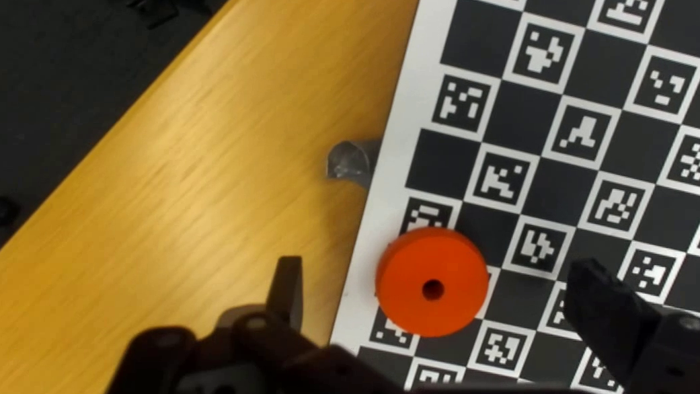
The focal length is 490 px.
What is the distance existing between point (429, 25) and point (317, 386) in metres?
0.110

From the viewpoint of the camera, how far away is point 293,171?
7.26 inches

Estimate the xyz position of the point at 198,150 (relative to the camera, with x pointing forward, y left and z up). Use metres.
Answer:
(0.184, 0.057, 0.017)

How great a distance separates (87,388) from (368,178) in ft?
0.507

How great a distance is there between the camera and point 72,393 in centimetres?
21.2

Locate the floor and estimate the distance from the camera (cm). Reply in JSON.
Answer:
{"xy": [11, 63], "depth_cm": 123.6}

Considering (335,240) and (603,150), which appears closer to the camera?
(603,150)

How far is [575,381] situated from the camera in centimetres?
18.2

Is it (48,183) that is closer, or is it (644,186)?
(644,186)

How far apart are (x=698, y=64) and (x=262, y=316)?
150mm

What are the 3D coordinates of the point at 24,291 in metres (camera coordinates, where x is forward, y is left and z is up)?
(0.202, 0.135, -0.039)

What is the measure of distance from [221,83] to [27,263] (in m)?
0.110

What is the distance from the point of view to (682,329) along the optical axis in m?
0.113

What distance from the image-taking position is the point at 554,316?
17.5 centimetres

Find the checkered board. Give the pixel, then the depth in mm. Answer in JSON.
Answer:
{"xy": [573, 183], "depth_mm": 163}

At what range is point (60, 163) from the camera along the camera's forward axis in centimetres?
129.3

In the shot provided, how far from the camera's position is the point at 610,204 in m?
0.165

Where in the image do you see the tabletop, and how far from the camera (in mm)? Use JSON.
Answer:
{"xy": [240, 136], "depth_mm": 182}

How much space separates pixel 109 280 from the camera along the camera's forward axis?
19.8 centimetres

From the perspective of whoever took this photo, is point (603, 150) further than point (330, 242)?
No
